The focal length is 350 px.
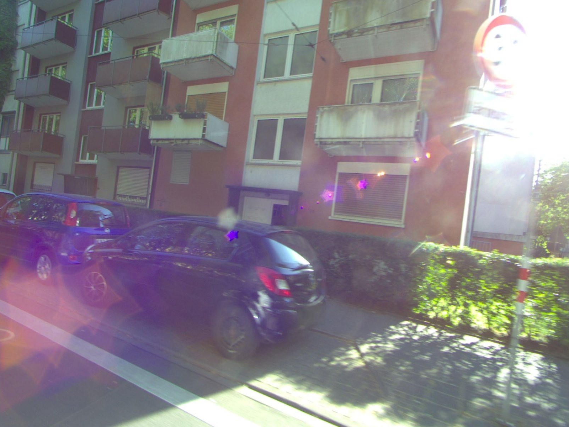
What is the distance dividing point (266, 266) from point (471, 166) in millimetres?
7319

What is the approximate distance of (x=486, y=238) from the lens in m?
21.0

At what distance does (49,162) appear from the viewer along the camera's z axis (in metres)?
19.1

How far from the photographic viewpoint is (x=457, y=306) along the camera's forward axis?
6.17 metres

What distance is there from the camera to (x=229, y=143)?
12527mm

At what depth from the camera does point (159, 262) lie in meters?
4.36

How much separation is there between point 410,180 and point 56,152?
17.9 meters

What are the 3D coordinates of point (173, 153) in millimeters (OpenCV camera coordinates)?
(-4373, -2278, 13715)

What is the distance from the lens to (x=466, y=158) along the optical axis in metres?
8.93

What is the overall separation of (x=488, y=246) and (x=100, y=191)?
21386mm

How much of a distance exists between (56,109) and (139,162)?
806 centimetres

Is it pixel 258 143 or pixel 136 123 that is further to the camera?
pixel 136 123

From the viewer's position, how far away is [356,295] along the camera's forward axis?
7588 millimetres

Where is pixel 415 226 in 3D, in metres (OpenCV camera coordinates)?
(3.42, 0.32, 9.33)

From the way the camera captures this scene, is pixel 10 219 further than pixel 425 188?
No

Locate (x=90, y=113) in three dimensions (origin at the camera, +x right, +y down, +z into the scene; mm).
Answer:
(-10094, -4986, 17935)

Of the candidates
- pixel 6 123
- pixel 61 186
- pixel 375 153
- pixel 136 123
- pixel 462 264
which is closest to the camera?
pixel 462 264

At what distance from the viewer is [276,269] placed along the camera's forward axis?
380 cm

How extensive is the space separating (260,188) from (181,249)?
665 centimetres

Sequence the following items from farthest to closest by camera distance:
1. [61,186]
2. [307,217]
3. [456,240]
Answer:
[61,186] > [307,217] > [456,240]

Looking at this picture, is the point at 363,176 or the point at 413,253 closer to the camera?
the point at 413,253

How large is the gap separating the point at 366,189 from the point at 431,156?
186 centimetres

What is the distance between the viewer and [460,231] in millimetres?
8839
